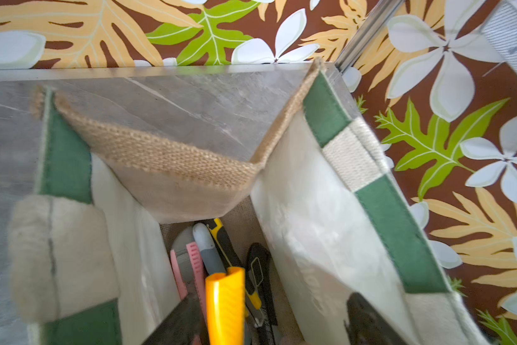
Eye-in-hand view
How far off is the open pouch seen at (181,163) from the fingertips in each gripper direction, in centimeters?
left 4.4 / up 5.1 / forward 3.4
